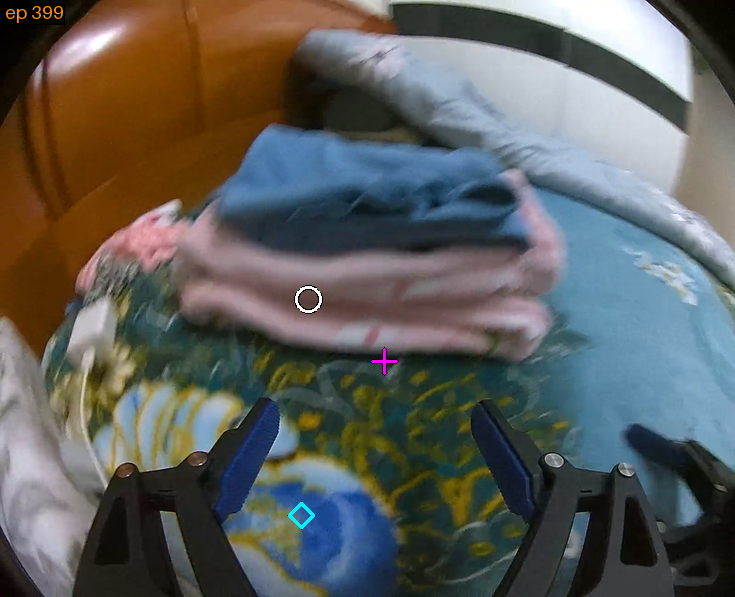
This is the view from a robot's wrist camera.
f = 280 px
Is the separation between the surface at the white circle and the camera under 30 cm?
Yes.

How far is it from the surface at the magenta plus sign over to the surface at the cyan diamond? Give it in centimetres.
9.8 cm.

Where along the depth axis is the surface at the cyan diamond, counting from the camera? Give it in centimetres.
10.2 cm.

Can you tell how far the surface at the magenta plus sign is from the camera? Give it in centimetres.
16.6 cm.

